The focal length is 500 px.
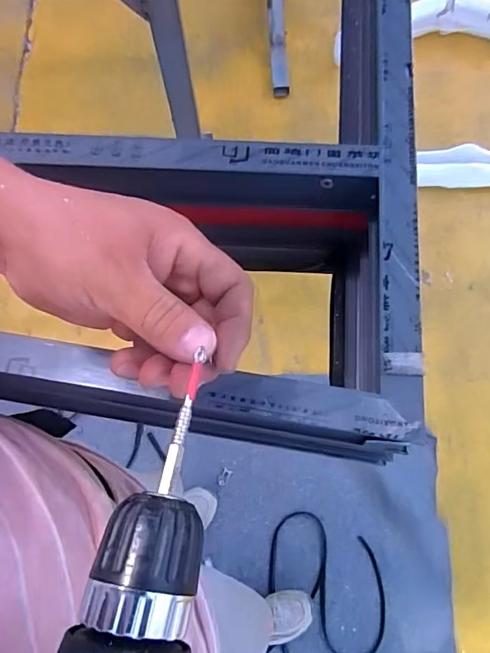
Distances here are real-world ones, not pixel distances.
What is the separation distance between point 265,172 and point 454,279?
1250mm

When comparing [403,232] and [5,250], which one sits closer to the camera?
[5,250]

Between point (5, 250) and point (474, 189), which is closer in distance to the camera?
point (5, 250)

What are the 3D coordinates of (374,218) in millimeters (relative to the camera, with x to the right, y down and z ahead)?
(102, -82, 392)

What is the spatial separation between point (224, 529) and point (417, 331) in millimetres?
1132

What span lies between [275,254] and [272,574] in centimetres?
103.3

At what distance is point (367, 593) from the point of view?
116.9 cm

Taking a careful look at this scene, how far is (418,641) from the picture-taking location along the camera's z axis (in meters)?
1.097

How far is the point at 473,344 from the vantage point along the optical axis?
1.404m

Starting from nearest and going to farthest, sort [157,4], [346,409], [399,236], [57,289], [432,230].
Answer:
[57,289] → [346,409] → [399,236] → [157,4] → [432,230]

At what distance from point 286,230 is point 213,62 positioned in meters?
1.820

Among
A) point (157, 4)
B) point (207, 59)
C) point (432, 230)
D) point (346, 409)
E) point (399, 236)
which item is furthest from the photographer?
point (207, 59)

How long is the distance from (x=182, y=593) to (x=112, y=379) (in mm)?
164

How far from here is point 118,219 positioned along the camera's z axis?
0.778ft

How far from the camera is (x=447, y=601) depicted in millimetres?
1092

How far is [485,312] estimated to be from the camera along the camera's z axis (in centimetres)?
142.9

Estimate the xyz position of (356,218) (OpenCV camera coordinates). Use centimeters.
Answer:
(9.0, -8.4, 40.3)

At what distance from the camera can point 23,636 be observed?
25.3 cm

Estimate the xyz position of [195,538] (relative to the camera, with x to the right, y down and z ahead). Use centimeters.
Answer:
(-1.8, 8.0, 17.9)

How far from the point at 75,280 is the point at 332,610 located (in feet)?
4.062

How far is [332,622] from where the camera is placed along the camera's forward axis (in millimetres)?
1164

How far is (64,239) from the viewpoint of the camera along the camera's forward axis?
0.759 ft

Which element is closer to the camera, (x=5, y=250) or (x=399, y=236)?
(x=5, y=250)
